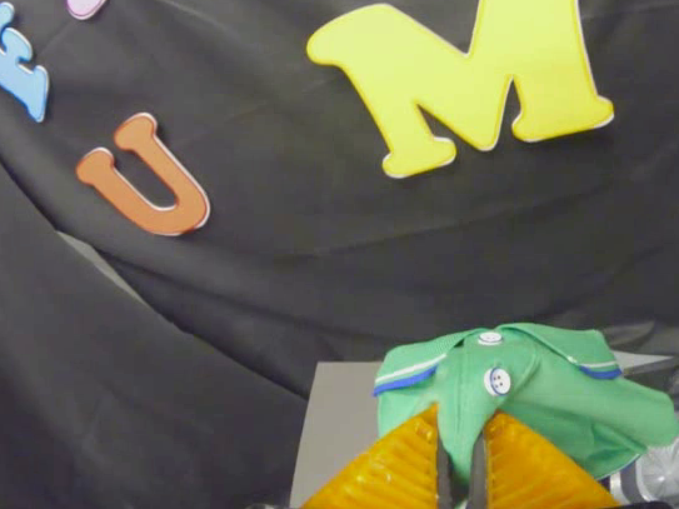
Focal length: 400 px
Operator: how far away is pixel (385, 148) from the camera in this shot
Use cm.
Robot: Somewhere near 58.9 centimetres.
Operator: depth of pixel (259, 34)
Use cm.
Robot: The camera is 45.5 centimetres from pixel (259, 34).
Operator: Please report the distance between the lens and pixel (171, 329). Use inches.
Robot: The camera is 42.0 inches from pixel (171, 329).
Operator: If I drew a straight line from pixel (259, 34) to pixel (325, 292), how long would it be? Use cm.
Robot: My estimate is 67.7 centimetres.
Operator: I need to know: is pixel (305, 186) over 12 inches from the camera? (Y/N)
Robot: Y.
